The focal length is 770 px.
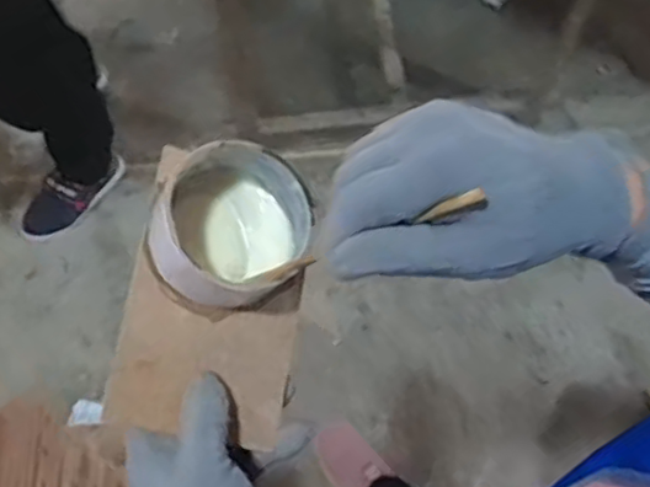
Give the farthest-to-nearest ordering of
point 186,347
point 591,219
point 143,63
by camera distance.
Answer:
point 143,63 → point 186,347 → point 591,219

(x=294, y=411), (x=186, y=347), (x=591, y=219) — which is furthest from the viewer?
(x=294, y=411)

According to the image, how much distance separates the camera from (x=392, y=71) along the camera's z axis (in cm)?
159.5

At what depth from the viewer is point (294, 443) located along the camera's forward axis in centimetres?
43.0

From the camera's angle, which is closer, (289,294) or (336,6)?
(289,294)

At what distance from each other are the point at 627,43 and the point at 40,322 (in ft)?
4.602

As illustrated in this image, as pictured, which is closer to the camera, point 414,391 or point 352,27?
point 414,391

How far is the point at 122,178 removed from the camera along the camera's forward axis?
156.2 cm

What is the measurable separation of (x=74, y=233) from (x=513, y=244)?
132.0 centimetres

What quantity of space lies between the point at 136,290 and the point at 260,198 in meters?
0.089

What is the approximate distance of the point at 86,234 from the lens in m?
1.510

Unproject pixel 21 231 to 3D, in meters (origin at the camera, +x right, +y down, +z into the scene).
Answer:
(-0.584, -0.022, 1.487)

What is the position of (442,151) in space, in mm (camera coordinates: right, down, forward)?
(47, -37, 313)

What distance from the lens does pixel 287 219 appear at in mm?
450

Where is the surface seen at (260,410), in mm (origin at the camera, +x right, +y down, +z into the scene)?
(-36, 93, 428)

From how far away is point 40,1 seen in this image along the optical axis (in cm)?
132.6

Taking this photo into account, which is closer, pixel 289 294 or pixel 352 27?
pixel 289 294

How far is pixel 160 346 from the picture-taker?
0.418 meters

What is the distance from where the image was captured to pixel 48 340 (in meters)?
1.484

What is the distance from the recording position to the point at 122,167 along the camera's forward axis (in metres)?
1.562

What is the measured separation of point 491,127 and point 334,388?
1.125 m

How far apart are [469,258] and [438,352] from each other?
3.698 feet

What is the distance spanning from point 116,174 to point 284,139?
0.348m
